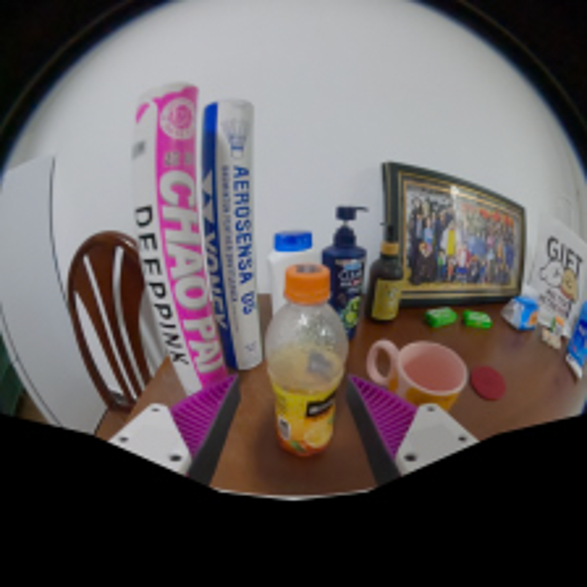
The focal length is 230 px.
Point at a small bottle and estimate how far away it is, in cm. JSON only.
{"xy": [307, 344], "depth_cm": 15.5}
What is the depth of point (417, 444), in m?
0.064
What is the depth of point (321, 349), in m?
0.157
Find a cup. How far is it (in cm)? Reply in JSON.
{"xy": [423, 370], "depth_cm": 26.2}
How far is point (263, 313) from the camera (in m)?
0.530
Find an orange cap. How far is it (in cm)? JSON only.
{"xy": [307, 281], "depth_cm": 14.8}
